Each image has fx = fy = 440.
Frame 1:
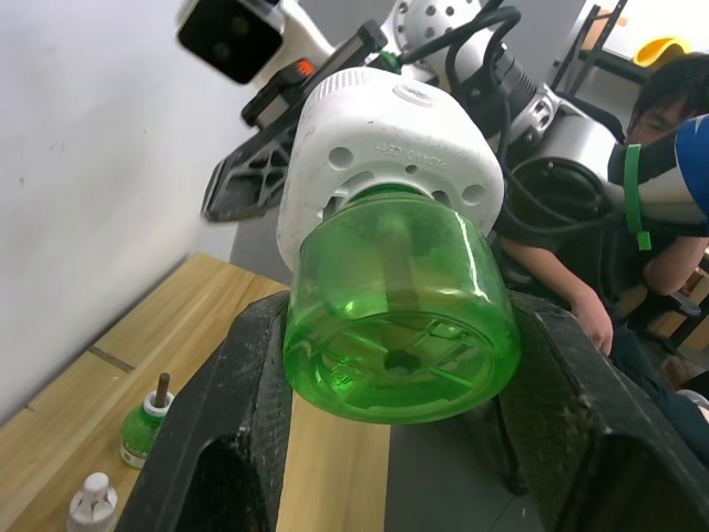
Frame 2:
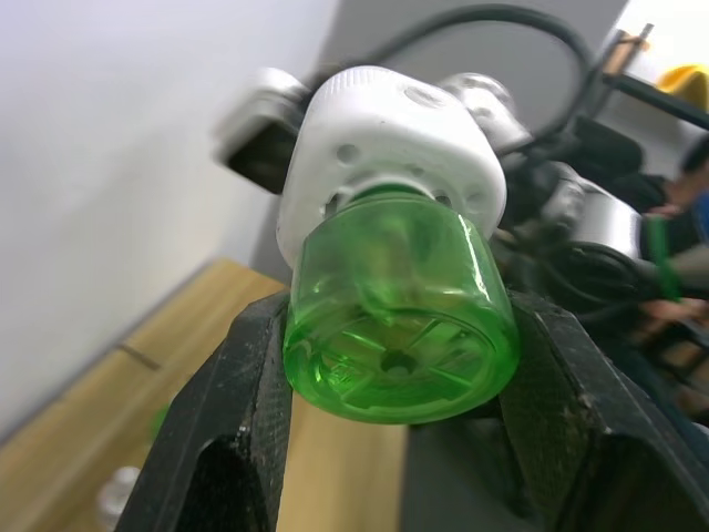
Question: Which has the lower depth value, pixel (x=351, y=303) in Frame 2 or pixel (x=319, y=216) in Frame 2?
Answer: Pixel (x=351, y=303) in Frame 2

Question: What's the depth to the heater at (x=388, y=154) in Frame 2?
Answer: 4.2 inches

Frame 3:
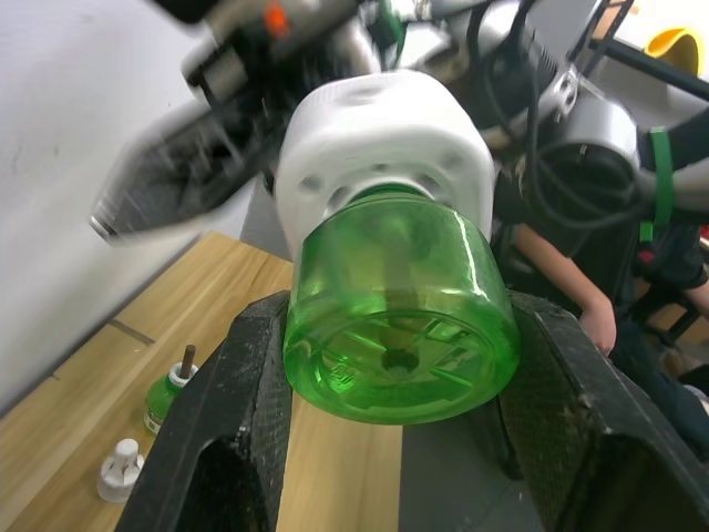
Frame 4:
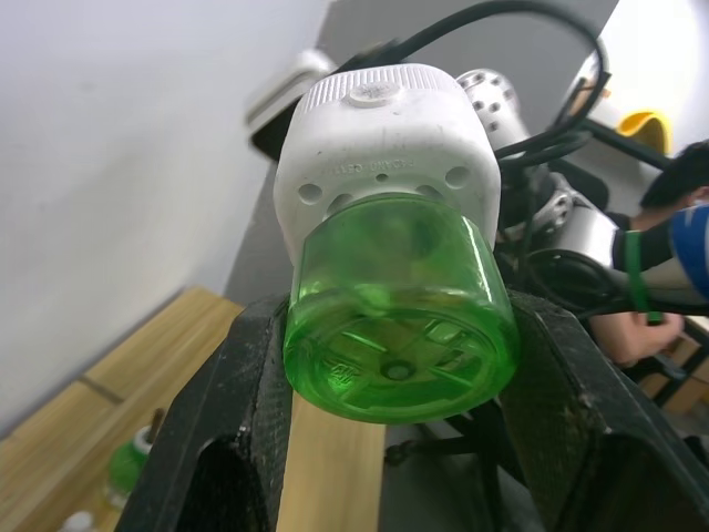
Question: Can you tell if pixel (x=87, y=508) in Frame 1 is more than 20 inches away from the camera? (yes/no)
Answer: No

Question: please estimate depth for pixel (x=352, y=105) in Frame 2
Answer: 4.3 inches

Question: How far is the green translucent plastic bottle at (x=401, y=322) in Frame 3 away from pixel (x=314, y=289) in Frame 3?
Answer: 0.6 inches

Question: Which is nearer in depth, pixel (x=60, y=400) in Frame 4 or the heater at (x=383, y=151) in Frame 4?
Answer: The heater at (x=383, y=151) in Frame 4

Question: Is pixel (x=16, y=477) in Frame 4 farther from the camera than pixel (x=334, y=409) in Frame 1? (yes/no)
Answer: Yes

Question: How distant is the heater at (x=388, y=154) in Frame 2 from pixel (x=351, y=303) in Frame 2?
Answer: 1.9 inches

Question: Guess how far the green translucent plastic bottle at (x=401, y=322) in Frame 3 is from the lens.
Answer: 2.8 inches

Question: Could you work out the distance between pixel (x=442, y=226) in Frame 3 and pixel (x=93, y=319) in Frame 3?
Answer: 16.1 inches

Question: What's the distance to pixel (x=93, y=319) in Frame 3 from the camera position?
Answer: 15.6 inches

